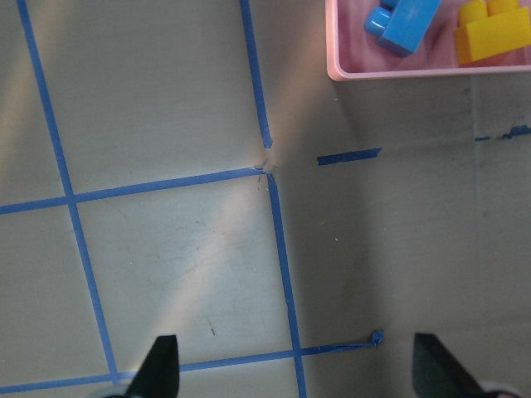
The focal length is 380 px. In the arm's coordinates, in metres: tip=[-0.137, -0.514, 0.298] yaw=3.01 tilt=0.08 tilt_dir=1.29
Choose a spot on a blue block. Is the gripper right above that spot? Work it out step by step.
Blue block: pixel (399, 24)
Where the gripper would land: (281, 202)
Gap right in the picture: about 0.119 m
Gap up in the picture: about 0.190 m
Picture right, in the arm's axes = (cos(yaw), sin(yaw)) = (cos(3.01), sin(3.01)) = (-0.991, 0.131)
Picture up, in the arm's axes = (-sin(yaw), cos(yaw)) = (-0.131, -0.991)
Move = gap right * picture right + gap up * picture up = 0.119 * (-0.991, 0.131) + 0.190 * (-0.131, -0.991) = (-0.143, -0.173) m
Target = tip + move = (-0.137, -0.514) + (-0.143, -0.173) = (-0.280, -0.687) m
Length of the move = sqrt((-0.143)^2 + (-0.173)^2) = 0.224 m
Lined up (within 0.02 m)? 0.224 >= 0.02, so no
